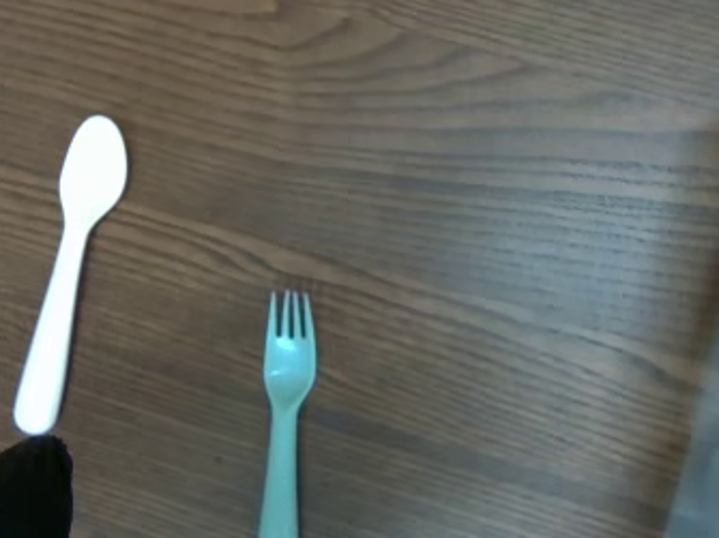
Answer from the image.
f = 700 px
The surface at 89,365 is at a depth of 0.364 m.
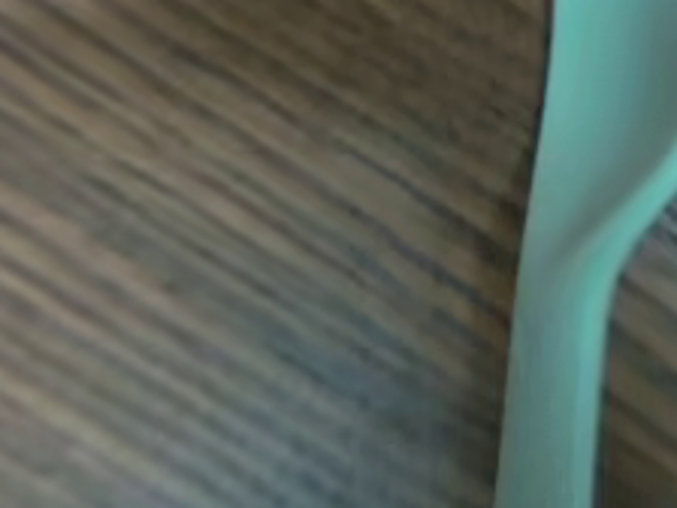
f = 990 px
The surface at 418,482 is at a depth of 0.109 m.
